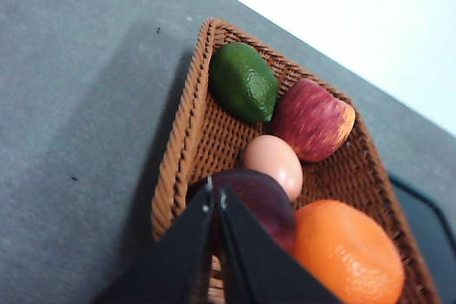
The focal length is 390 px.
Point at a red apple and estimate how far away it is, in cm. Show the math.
Position in the image: (311, 120)
Endpoints: (279, 101), (343, 143)
Span in the image = √((343 − 279)² + (143 − 101)²) = 77 px
Actual span ≈ 7.0 cm
Depth = focal length × actual span ÷ span in the image = 390 × 7.0 ÷ 77 = 35.5 cm
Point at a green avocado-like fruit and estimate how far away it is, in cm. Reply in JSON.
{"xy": [243, 82], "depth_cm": 35.4}
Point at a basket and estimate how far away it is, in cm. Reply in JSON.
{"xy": [192, 131], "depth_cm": 23.3}
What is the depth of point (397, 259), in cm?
24.2
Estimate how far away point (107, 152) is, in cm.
27.6
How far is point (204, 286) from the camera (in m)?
0.10
